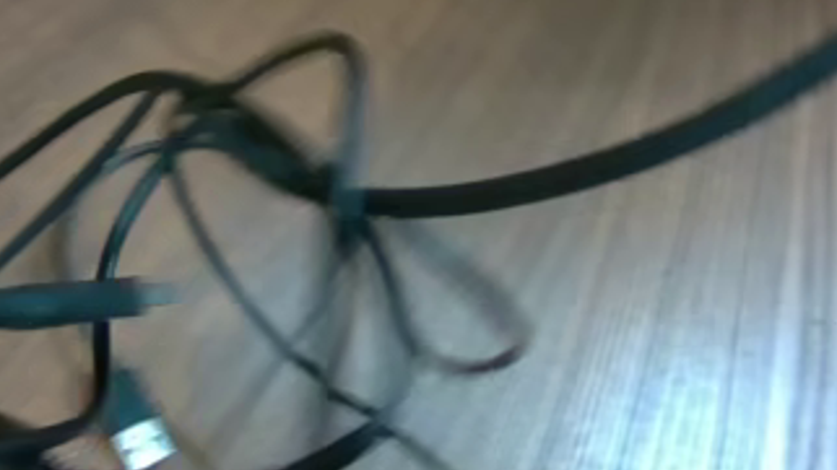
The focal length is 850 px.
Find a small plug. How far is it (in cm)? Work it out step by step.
Position in the image: (131, 419)
Opposite edges: (110, 382), (154, 464)
Span in pixels = √((154 - 110)² + (464 - 382)²) = 93 px
Real span ≈ 3.0 cm
Distance from the camera = focal length × real span / span in pixels = 850 × 3.0 / 93 = 27.4 cm
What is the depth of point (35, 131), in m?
0.297
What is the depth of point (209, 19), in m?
0.357
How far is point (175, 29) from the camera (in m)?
0.346
